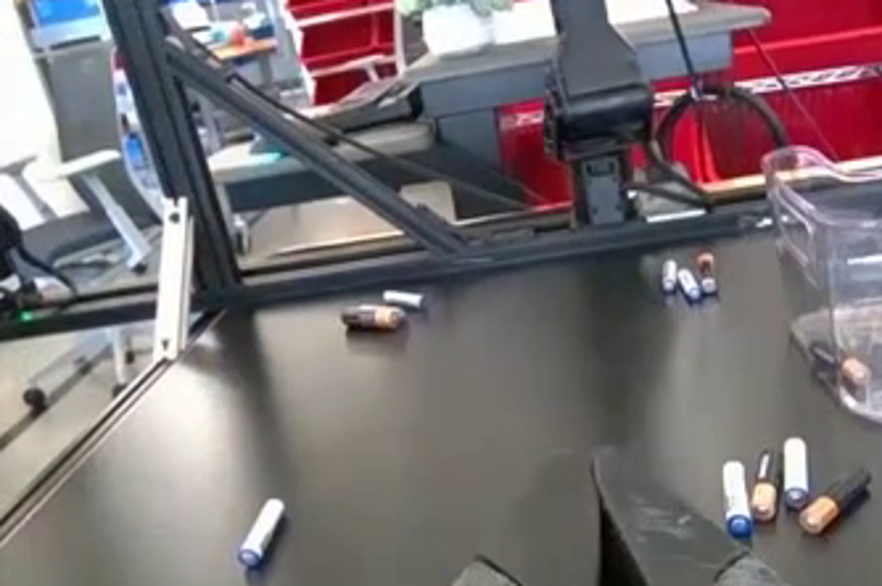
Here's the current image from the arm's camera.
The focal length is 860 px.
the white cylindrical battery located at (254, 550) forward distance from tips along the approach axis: 24.5 centimetres
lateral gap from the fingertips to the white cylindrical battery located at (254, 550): left 12.2 centimetres
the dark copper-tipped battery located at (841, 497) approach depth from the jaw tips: 21.8 centimetres
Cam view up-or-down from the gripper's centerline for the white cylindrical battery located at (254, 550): down
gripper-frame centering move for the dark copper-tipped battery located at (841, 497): right 13.4 centimetres, down 12.8 centimetres
